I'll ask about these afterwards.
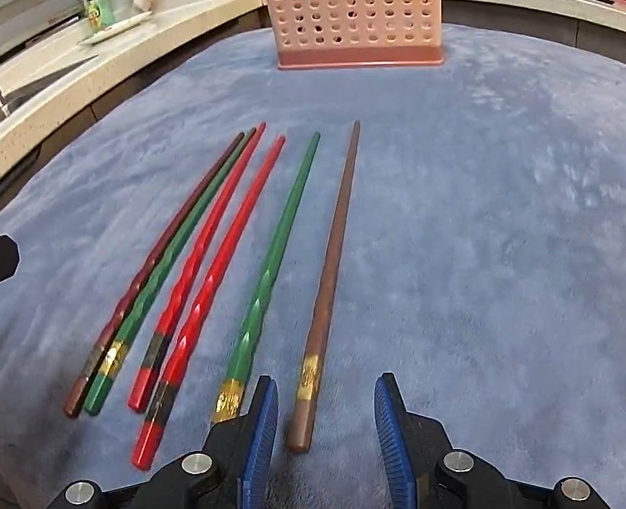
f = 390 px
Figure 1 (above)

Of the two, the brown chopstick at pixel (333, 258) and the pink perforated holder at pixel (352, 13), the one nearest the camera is the brown chopstick.
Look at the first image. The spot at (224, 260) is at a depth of 20.6 cm.
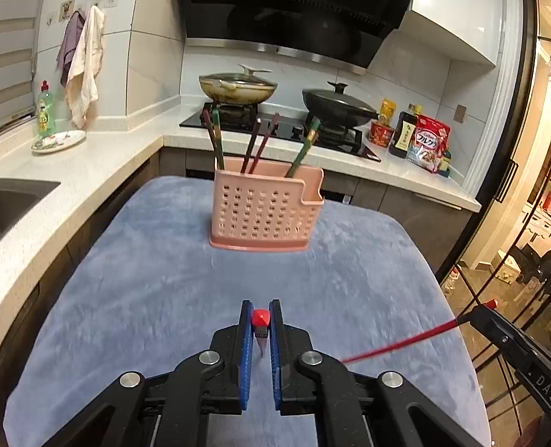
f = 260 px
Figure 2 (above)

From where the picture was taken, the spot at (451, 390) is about 27.8 cm away.
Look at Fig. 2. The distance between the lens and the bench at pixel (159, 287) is 34.6 cm.
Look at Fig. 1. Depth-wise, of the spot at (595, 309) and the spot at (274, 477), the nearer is the spot at (274, 477).
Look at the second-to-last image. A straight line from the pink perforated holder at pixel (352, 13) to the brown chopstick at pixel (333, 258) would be 30.4 cm long.
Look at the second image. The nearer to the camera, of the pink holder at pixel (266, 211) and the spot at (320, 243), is the pink holder at pixel (266, 211).
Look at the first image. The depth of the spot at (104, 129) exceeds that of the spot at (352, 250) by 19.2 cm.
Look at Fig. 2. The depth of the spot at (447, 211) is 94.3 cm.
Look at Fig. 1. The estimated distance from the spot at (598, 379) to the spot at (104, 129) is 48.9 cm.
